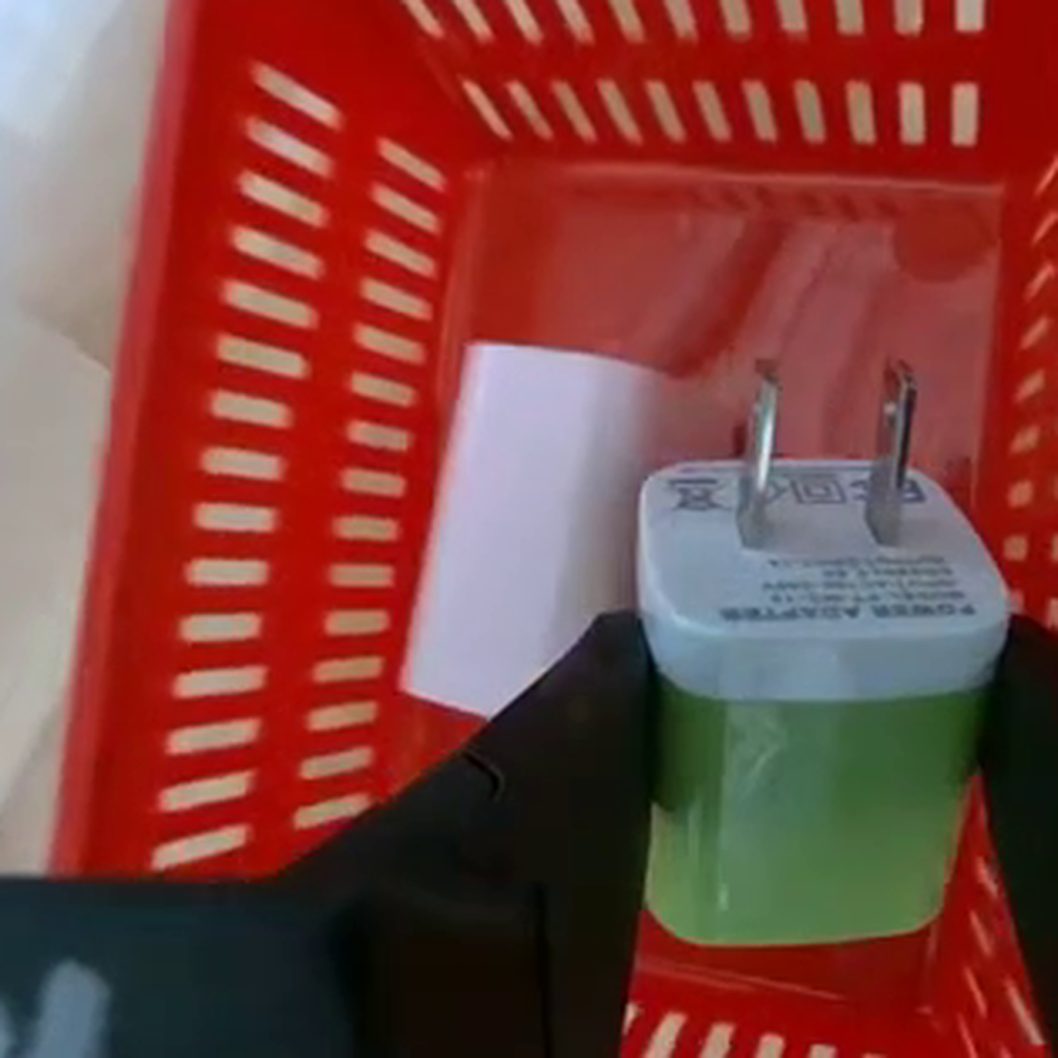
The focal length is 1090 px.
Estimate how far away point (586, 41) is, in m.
0.15
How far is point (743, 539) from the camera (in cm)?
10.7
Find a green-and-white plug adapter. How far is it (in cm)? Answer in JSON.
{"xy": [821, 582], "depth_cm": 10.1}
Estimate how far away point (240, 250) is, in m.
0.14
